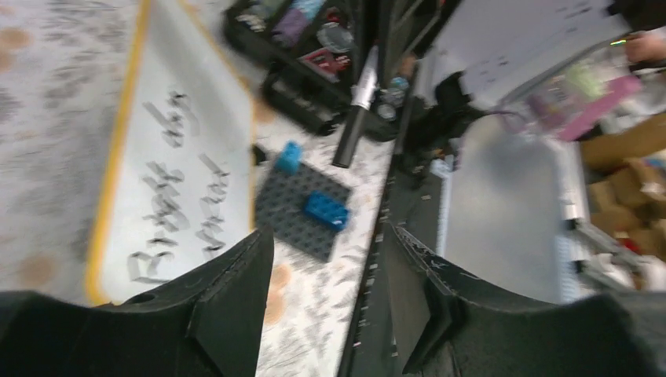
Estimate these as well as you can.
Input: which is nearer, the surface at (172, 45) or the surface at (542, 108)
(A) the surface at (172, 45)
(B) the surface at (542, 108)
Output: A
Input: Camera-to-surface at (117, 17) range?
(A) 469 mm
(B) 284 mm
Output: A
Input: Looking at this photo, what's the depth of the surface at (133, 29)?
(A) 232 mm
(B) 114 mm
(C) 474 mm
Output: C
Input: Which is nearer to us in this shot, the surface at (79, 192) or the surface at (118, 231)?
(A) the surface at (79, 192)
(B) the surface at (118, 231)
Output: B
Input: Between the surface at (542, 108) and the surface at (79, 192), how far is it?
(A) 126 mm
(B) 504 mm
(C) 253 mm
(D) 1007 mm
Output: D
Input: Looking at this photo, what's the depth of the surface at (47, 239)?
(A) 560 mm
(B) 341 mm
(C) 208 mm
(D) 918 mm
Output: B
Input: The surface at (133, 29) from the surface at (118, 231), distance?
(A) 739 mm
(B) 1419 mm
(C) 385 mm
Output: C
